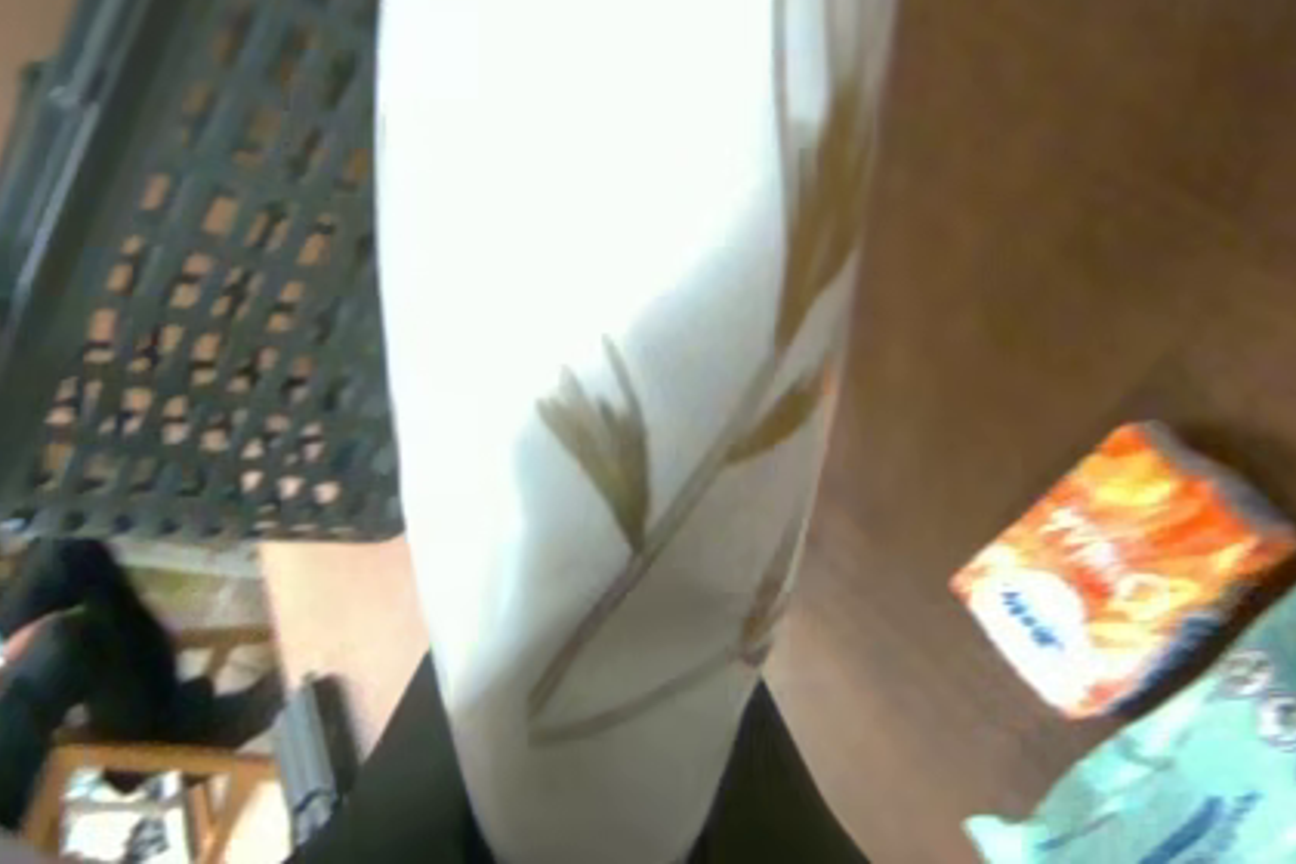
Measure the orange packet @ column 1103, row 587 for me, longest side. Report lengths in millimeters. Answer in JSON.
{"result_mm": 80}
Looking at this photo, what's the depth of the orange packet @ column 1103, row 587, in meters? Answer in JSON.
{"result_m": 0.279}
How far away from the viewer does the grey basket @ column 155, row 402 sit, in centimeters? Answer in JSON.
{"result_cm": 45.4}
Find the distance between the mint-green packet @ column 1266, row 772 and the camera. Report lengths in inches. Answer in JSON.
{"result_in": 8.8}
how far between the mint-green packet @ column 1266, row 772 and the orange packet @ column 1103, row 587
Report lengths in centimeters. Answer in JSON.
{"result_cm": 6.2}
